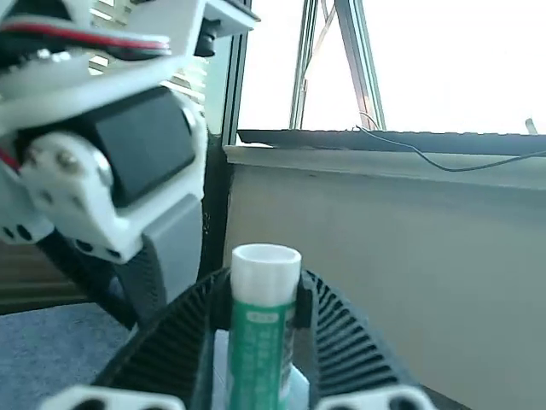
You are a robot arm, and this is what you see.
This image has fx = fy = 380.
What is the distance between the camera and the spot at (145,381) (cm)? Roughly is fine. 8 cm.
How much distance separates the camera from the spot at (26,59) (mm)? 106 mm.
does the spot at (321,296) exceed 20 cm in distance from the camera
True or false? False.
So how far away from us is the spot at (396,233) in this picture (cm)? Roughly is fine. 48 cm.
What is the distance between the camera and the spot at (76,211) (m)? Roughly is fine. 0.11 m.
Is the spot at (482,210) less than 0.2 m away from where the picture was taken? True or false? False.
